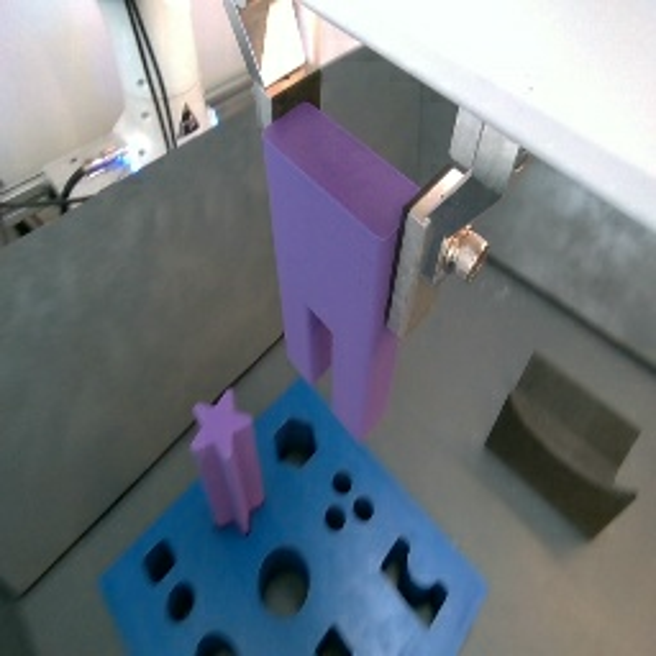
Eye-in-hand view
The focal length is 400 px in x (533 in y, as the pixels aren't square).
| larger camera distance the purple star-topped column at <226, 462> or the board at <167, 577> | The board. |
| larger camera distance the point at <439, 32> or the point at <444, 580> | The point at <444, 580>. |
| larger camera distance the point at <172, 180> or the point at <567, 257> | The point at <567, 257>. |
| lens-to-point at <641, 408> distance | 483 mm. |
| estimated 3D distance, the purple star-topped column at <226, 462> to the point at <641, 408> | 500 mm. |
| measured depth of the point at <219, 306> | 473 mm. |
